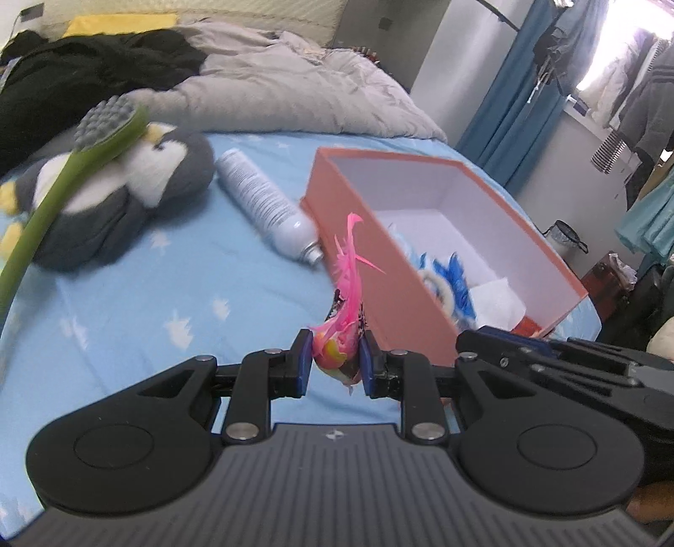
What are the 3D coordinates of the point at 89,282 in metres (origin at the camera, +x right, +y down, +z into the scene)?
(-0.285, 0.021, 0.282)

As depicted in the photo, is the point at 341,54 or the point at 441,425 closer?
the point at 441,425

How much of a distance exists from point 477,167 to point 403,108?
31.9cm

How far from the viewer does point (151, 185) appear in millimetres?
326

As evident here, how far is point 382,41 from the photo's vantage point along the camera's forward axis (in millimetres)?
1787

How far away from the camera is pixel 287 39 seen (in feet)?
3.470

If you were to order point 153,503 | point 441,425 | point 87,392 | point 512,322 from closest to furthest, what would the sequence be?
1. point 153,503
2. point 441,425
3. point 87,392
4. point 512,322

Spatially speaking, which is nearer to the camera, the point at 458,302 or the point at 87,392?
the point at 87,392

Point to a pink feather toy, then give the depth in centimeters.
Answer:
(343, 319), 14.3 centimeters

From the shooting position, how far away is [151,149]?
1.067ft

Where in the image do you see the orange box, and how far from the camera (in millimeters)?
[371,248], 325 millimeters

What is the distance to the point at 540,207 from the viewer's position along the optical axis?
1.996 m

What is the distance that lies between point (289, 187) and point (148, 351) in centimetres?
34.8

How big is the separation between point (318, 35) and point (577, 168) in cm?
194.5

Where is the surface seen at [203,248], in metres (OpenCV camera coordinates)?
(-0.169, -0.020, 0.377)

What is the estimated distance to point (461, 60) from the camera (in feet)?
5.429

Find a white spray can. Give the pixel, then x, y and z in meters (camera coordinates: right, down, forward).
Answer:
(265,202), at (-0.094, -0.082, 0.406)

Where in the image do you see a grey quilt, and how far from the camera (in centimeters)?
(294, 92), 60.6 centimeters

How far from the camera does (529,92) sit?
5.516ft

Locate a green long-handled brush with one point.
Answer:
[71, 168]

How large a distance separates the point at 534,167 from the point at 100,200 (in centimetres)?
252.8

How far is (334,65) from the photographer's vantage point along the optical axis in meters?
1.082

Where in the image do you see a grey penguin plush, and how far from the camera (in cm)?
[122,194], 30.9 cm
